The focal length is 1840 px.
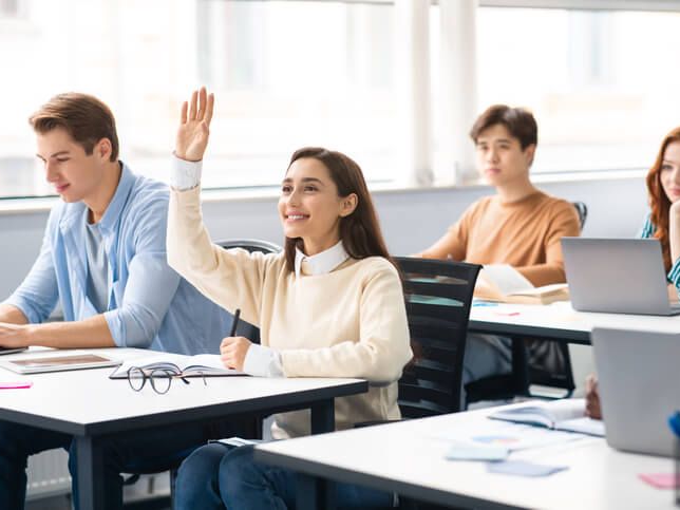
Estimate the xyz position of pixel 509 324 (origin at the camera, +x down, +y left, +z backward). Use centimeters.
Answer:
(20, -47, -514)

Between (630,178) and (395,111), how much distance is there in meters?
1.79

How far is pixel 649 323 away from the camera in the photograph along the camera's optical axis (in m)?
5.13

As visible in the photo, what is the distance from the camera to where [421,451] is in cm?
287

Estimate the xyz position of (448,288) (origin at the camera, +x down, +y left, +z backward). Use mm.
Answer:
(86, -277, -4693)

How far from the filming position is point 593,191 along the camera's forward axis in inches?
378

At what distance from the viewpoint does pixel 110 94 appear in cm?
716

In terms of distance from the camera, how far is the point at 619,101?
1034 cm

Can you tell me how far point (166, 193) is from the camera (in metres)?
5.06

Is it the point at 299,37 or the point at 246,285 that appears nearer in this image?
the point at 246,285

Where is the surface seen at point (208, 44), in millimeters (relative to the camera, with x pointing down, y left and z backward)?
(-881, 551, -7700)

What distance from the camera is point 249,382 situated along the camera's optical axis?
388 cm

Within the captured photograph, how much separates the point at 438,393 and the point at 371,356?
0.80 m

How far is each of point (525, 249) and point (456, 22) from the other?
6.85 ft

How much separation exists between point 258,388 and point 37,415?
52 centimetres

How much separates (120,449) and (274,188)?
12.4ft

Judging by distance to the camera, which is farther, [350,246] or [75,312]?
[75,312]

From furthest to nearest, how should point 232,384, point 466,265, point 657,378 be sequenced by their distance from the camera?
point 466,265, point 232,384, point 657,378

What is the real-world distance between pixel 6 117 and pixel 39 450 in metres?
2.46

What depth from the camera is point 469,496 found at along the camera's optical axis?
2.48 m

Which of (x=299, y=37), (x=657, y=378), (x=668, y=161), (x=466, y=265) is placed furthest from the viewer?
(x=299, y=37)

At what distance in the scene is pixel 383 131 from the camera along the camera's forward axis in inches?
343
